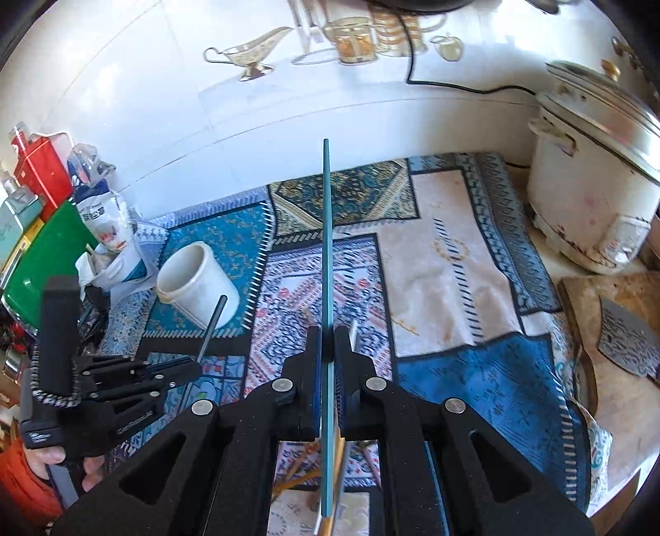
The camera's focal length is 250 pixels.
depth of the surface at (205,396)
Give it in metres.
0.265

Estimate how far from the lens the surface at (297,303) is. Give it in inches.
12.8

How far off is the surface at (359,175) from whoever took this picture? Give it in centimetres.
38.8

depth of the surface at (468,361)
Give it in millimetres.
218

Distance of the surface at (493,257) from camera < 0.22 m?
no

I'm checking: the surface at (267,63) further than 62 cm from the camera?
no

